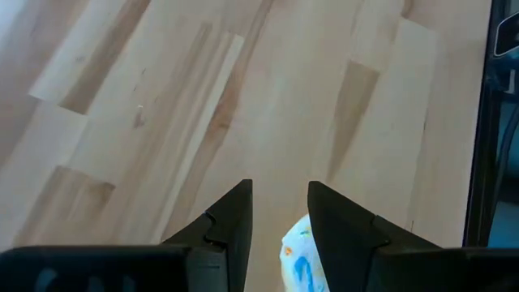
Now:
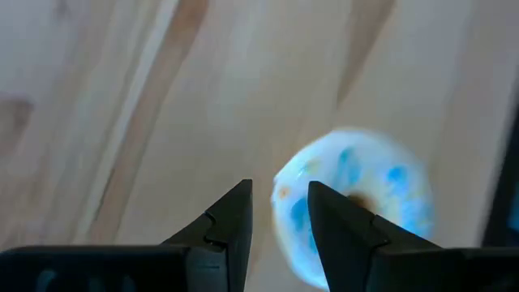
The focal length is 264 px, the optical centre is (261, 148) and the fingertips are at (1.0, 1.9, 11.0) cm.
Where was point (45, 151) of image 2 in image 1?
[119, 215]
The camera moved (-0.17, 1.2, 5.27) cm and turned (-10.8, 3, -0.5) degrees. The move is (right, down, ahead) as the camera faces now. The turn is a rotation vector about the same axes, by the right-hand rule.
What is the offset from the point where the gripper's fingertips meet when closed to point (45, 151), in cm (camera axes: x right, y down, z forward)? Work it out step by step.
Match in image 1: (119, 215)
Lens distortion: small
Without the rotation = (119, 215) rotated by (10.8, -3, 0.5) degrees = (105, 164)
Shift in x = 105 - 45 = 60 px
Pixels from centre = 105 - 261 = -156 px
Depth = (focal length * move right - pixels from centre * move ahead) / shift = (264 * (-0.17) - (-156) * 5.27) / 60 = (-44.88 - (-822.12)) / 60 = 777.24 / 60 = 13.0 cm
Right of the camera ≈ -10.8 cm
Down from the camera ≈ 0.1 cm
Offset = (right, down, depth) - fingertips = (-10.8, 0.1, 13.0) - (1.0, 1.9, 11.0) = (-11.8, -1.8, 2.0) cm
Between the fingers? no
